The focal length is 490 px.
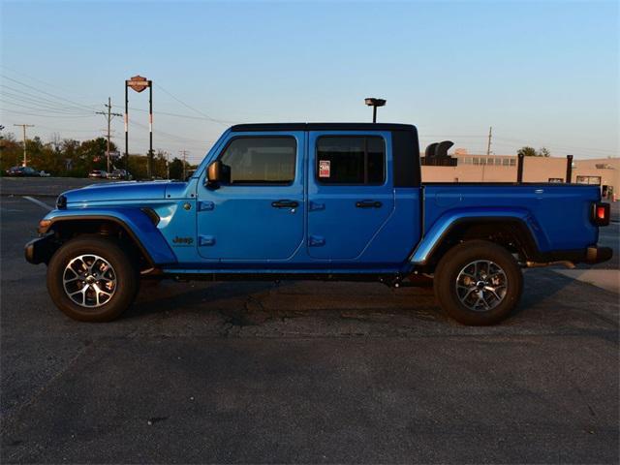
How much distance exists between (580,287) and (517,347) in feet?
11.0

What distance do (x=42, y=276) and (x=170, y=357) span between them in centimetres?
422

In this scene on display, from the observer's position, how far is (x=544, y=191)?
16.5 feet

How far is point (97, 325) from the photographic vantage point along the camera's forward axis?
4949 mm

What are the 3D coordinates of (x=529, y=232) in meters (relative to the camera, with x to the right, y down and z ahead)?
(2.23, 0.00, 5.03)

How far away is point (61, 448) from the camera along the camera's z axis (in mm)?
2729

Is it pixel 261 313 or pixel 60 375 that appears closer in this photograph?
pixel 60 375

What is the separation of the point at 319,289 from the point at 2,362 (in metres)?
3.78

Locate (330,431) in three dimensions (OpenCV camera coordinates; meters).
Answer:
(0.12, 1.18, 2.94)

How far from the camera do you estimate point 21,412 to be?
10.3 ft

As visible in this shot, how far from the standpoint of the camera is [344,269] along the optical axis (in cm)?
521

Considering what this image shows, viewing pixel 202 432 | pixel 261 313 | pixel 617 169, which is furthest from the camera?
pixel 617 169

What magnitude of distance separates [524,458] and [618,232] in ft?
50.0

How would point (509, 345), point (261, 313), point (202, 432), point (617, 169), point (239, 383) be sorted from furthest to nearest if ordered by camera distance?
point (617, 169), point (261, 313), point (509, 345), point (239, 383), point (202, 432)

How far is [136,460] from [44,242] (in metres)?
3.43

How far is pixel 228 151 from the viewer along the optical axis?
5102 millimetres

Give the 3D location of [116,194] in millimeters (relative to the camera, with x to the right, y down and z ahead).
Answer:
(-1996, -395, 5105)

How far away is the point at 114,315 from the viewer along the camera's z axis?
5.01m

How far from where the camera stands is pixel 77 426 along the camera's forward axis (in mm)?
2963

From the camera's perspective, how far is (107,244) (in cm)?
500

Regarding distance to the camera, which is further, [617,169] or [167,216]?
[617,169]

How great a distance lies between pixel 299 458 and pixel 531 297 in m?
4.70

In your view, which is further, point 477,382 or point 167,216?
point 167,216
